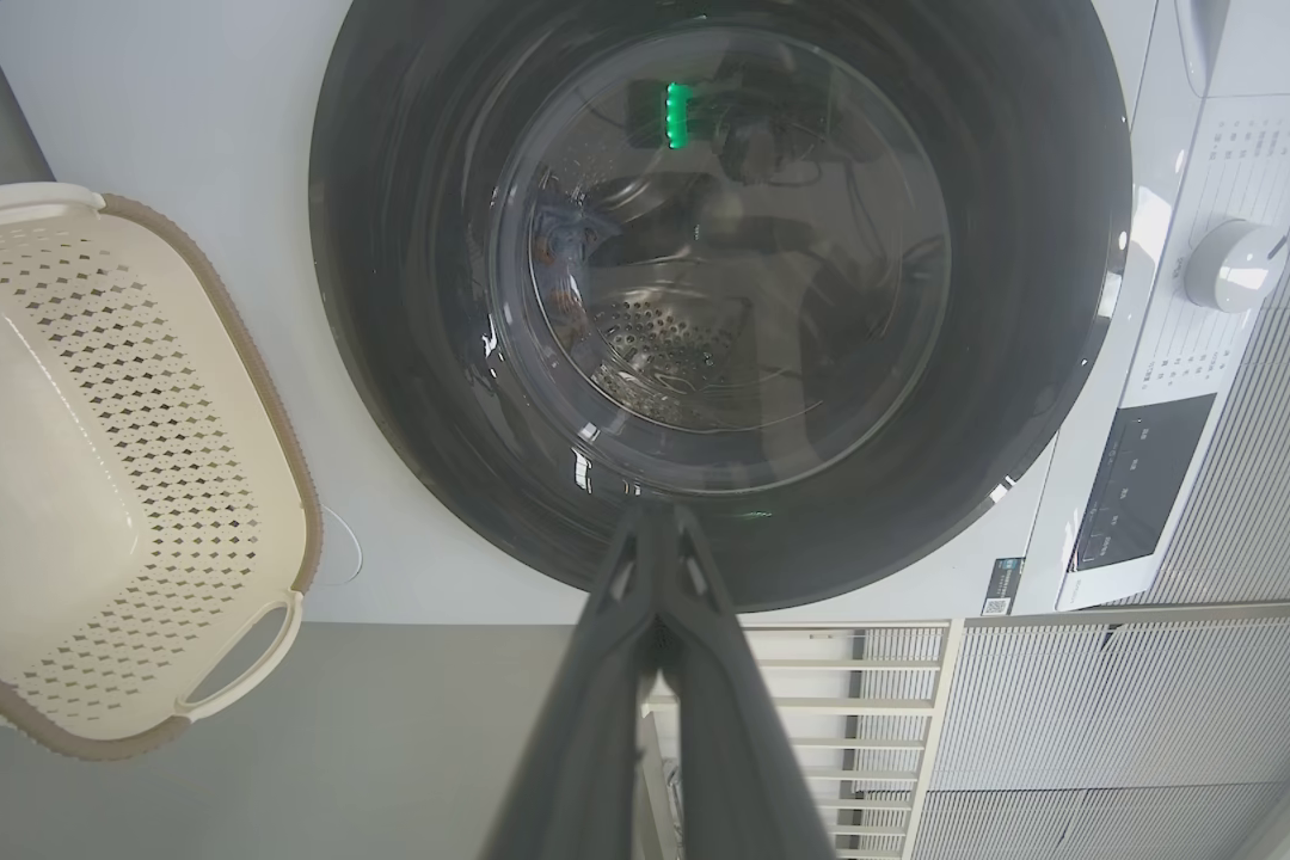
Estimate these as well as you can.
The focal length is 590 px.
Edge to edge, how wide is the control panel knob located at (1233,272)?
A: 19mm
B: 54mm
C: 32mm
B

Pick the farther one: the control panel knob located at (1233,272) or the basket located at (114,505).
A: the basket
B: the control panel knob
A

